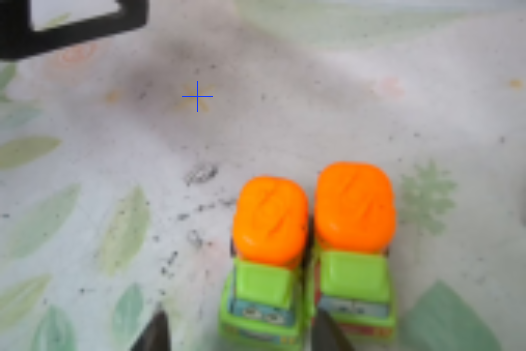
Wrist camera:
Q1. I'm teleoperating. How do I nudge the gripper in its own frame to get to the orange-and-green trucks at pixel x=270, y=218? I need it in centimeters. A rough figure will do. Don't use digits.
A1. one centimetre right, two centimetres up and two centimetres forward

